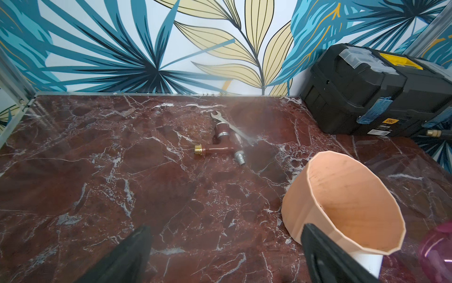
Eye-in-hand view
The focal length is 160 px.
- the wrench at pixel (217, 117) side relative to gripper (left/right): Left
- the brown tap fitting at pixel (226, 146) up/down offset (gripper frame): Down by 0.09 m
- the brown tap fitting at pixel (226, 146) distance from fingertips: 0.27 m
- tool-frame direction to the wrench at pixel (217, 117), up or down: Down
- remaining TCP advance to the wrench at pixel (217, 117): 0.35 m
